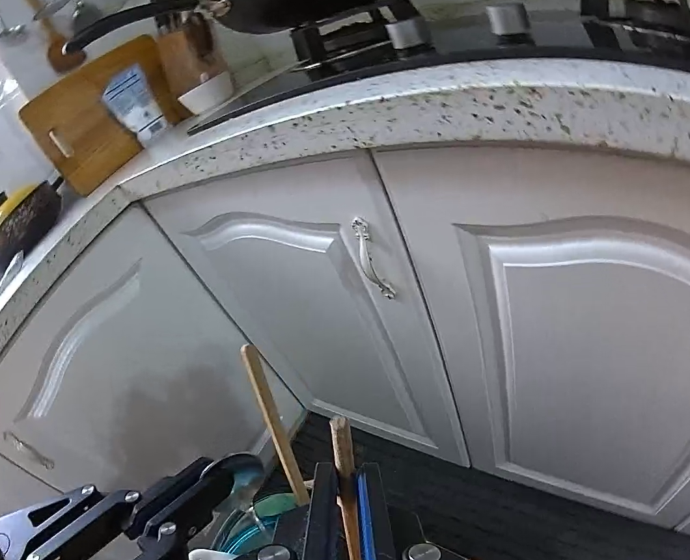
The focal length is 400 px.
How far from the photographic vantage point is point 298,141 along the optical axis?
33.0 cm

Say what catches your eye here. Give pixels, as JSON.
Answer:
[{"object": "wooden chopstick", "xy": [343, 447]}]

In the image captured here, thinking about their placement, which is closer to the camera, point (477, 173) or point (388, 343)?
point (477, 173)

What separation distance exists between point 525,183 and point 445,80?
94 millimetres

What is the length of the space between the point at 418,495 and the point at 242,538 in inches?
25.27

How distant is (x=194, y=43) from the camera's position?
724 mm

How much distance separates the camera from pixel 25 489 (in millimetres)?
434

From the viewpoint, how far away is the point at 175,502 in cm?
15.4

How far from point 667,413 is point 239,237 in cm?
57.8

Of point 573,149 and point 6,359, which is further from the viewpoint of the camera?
point 6,359

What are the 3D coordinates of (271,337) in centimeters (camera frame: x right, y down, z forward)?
(-13.9, 10.8, 75.0)

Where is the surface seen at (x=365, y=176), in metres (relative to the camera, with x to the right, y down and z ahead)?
(0.018, -0.094, 0.353)

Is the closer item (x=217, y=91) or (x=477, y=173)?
(x=477, y=173)

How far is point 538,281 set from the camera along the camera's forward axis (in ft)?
1.080

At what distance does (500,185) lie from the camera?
288mm

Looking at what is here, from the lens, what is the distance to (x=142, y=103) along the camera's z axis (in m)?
0.750

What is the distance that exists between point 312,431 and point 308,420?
1.41 inches

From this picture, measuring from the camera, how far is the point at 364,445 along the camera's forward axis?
2.849 ft
